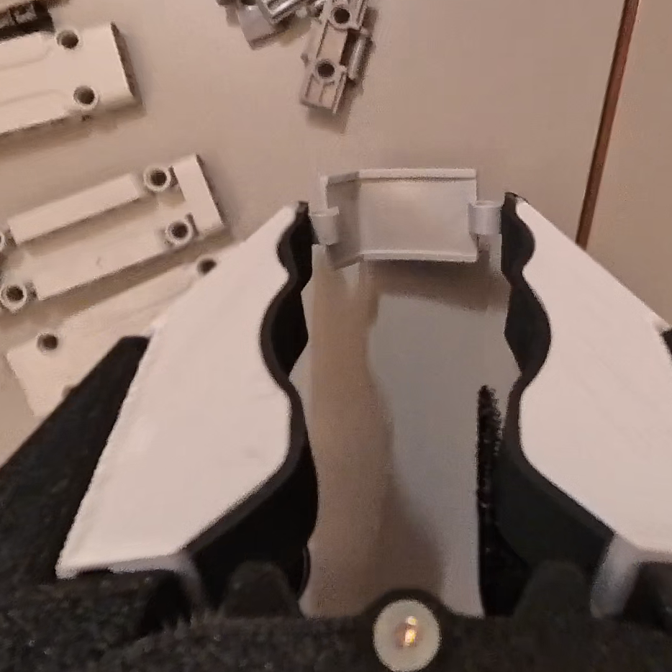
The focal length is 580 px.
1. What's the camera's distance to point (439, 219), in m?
About 0.144 m
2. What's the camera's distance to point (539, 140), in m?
About 0.163 m
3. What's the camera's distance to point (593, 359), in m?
About 0.083 m
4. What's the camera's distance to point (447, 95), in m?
About 0.163 m
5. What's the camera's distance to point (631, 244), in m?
About 0.165 m
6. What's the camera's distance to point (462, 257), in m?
About 0.146 m
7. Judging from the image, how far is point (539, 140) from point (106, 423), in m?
About 0.140 m
